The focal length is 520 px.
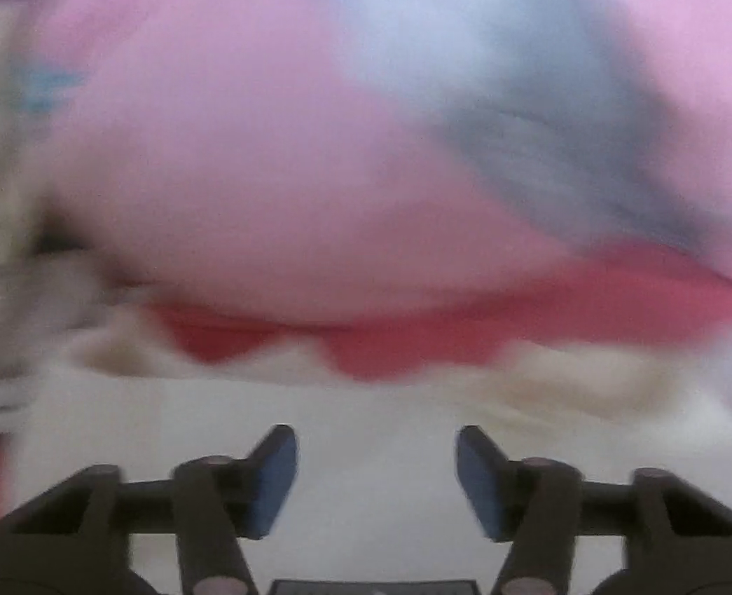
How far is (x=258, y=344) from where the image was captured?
0.32 metres

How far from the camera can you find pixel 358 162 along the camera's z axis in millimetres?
239

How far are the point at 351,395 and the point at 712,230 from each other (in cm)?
22.3

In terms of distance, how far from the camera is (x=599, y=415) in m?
0.21

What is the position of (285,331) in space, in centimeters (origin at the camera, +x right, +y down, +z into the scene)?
(-5.0, 2.0, 31.8)

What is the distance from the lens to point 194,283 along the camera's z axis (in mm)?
293

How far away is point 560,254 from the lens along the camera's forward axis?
0.921ft

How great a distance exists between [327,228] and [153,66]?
0.13 meters

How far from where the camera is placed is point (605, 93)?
0.21 metres

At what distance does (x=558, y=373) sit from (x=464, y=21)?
17.0 cm

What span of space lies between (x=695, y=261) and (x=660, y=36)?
162 mm

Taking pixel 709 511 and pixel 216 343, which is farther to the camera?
pixel 216 343

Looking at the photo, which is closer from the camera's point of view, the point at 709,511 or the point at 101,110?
the point at 709,511

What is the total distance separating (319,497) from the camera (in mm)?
215

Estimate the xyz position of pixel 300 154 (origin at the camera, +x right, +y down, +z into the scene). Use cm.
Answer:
(-3.1, -6.8, 24.0)

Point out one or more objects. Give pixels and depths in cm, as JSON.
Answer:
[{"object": "white towel", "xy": [379, 404], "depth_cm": 24.9}]

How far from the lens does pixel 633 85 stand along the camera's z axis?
0.685 feet

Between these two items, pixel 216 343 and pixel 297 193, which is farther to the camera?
pixel 216 343
